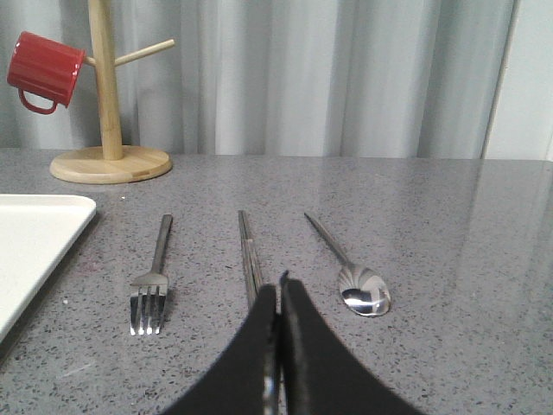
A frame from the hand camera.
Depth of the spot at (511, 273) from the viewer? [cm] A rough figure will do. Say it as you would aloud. thirty-six centimetres
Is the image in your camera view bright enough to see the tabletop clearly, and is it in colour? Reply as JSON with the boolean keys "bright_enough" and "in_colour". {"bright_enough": true, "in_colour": true}
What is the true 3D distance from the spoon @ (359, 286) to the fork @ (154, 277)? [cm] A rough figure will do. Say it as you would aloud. fifteen centimetres
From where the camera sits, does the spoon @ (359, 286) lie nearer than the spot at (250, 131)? yes
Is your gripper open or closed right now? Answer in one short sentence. My gripper looks closed, with its dark fingers together at the bottom of the view.
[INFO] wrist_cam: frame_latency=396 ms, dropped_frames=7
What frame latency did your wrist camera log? 396 ms
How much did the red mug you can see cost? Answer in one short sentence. I can't tell the mug's price from a photo.
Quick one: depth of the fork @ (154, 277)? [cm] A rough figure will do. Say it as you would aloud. thirty centimetres
